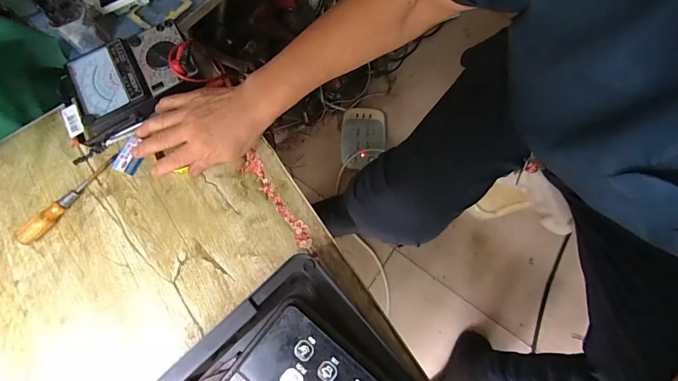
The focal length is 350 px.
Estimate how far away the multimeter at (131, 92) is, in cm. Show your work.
Endpoints: (62, 114), (182, 59)
Physical span ~ 18.8 cm
Apparent span = sqrt((182 - 62)**2 + (114 - 59)**2) = 132 px
Depth = focal length * physical span / apparent span = 350 * 18.8 / 132 = 49.8 cm
